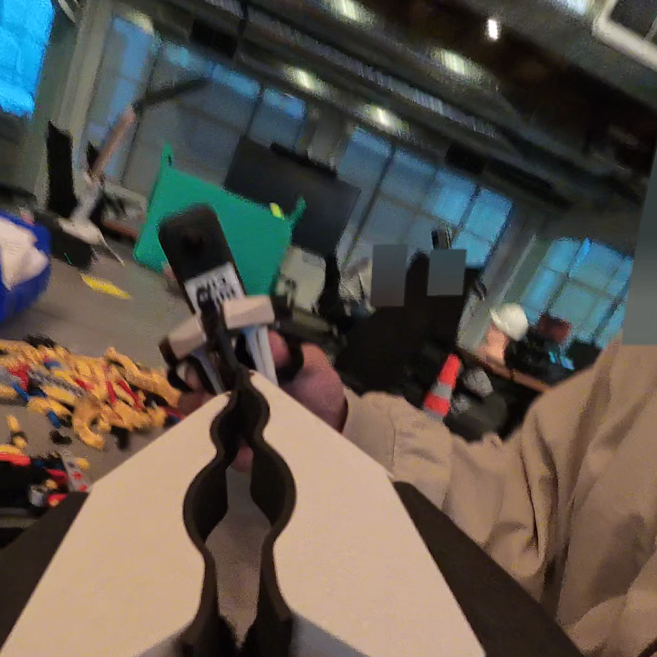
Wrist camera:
<question>which is deeper the point at x=247, y=540 or the point at x=387, y=599
Tell me briefly.</question>
<answer>My answer is the point at x=247, y=540.</answer>
<question>I want to know how far the point at x=152, y=567 is from the camera. Tell me briefly.</question>
<answer>It's 7.0 centimeters away.</answer>
<question>Where along the depth axis is the point at x=83, y=369, counting from the camera? Tell me briefly.</question>
<answer>I'd say 44.5 centimeters.</answer>
